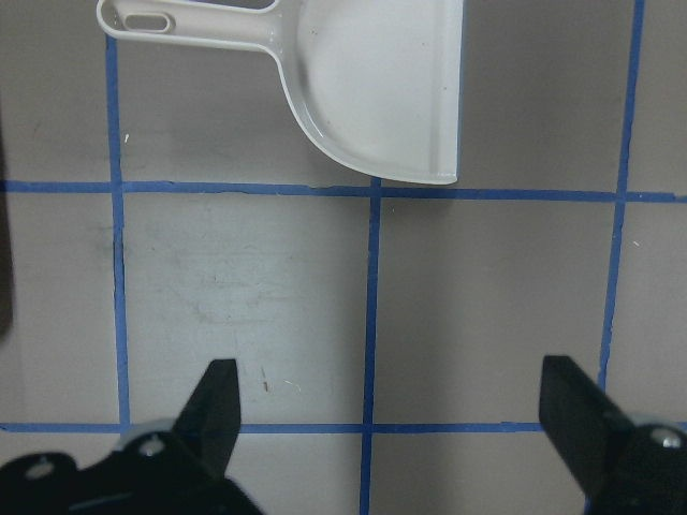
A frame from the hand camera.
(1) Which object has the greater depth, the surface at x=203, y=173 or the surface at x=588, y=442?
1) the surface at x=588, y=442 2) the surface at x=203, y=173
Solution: 2) the surface at x=203, y=173
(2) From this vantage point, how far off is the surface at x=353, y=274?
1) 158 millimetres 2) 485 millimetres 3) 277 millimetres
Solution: 2) 485 millimetres
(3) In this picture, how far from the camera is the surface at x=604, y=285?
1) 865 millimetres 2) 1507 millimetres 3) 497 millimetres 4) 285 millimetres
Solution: 3) 497 millimetres
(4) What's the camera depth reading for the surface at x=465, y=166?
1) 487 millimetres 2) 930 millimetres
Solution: 1) 487 millimetres
